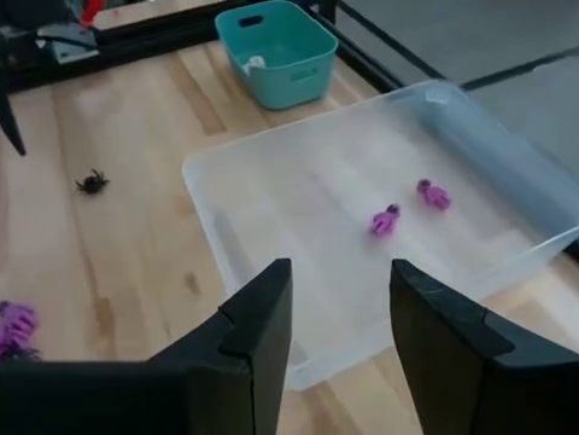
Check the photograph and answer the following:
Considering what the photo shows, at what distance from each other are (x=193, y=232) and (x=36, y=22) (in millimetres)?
188

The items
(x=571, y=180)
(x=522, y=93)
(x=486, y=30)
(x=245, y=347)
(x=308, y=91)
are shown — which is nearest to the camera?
(x=245, y=347)

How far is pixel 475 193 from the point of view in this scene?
349 millimetres

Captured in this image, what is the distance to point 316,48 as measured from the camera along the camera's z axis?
0.473m

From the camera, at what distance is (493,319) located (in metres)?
0.071

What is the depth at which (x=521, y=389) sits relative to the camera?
0.051 m

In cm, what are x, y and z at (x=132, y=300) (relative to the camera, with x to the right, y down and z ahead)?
(-11.9, 6.3, 30.5)

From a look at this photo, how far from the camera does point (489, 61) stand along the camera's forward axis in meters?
2.019

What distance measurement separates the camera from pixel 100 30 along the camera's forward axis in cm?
54.0

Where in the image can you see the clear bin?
(531, 181)

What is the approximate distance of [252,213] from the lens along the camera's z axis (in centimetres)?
35.3

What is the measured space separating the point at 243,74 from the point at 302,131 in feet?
0.514

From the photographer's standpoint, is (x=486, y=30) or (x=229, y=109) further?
(x=486, y=30)

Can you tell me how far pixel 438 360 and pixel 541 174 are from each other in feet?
0.920

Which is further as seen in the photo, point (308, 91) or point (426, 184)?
point (308, 91)

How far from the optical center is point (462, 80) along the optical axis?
192.1 cm

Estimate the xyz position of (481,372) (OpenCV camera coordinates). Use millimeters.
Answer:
(31, 25, 60)

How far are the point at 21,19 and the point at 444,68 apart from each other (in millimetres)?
2091
